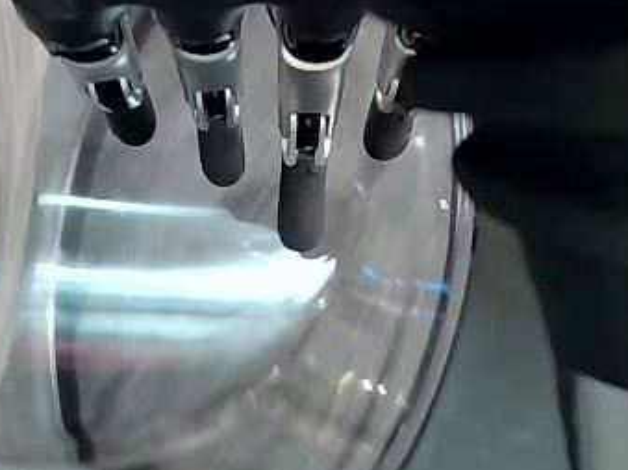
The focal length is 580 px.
The real-world distance between the surface at <586, 200> and the surface at <395, 163> is approximately 5.8 inches.
From the camera, the surface at <432, 445> is more distant than the surface at <593, 365> by 4.0 inches.
Seen from the camera, the surface at <447, 86> lies at a depth of 2.6 inches.
The nearer to the camera, of the surface at <586, 200> and the surface at <365, 456>, is the surface at <586, 200>.
Relative to the camera, the surface at <395, 163> sits at a depth of 8.0 inches.
Straight-line distance, the surface at <97, 12> to the surface at <447, 86>: 2.6 inches.
Relative to the camera, the surface at <97, 12> sits at a depth of 3.9 inches.
